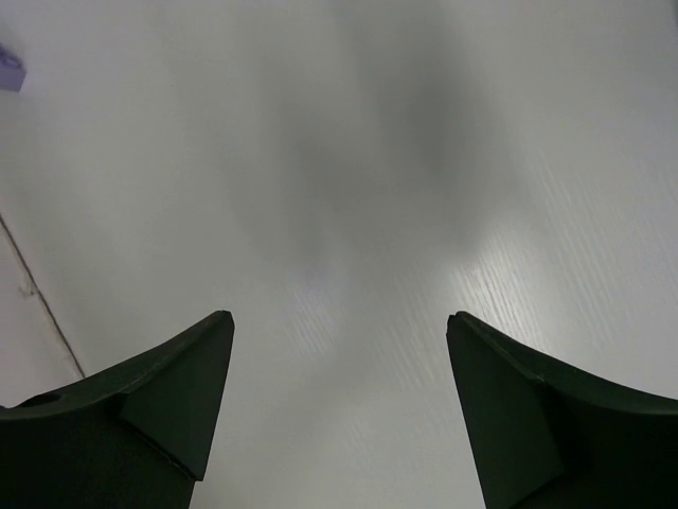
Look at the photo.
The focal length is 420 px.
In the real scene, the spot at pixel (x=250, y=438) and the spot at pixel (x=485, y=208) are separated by 26.7 centimetres, point to point.
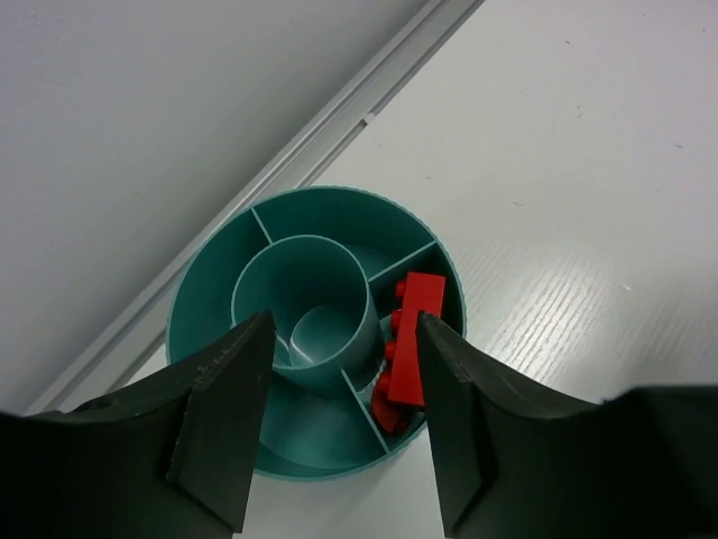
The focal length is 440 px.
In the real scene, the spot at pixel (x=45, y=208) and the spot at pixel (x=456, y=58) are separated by 34.5 centimetres, point to point.
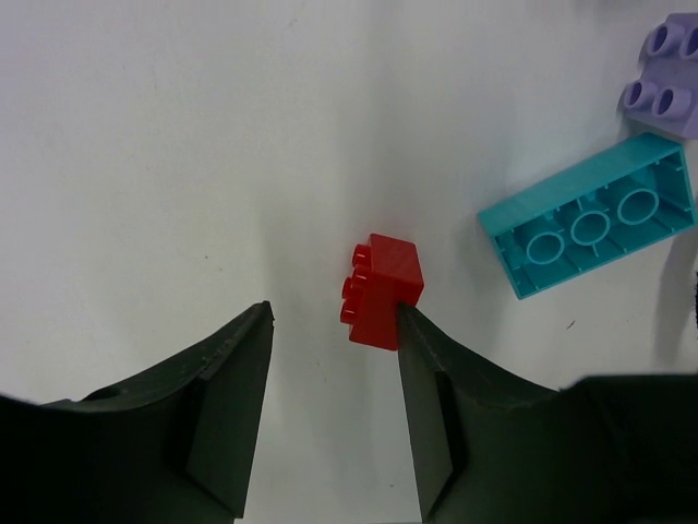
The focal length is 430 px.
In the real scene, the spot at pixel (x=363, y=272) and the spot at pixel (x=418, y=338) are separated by 4.7 centimetres, point to point.
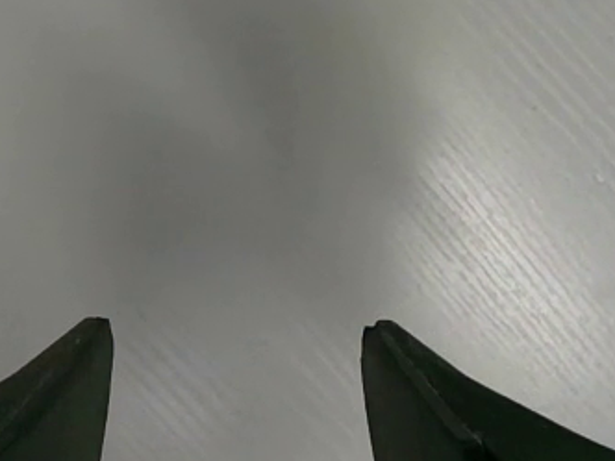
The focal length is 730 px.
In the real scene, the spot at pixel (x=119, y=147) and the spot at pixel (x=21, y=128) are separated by 3.4 centimetres, point to point.
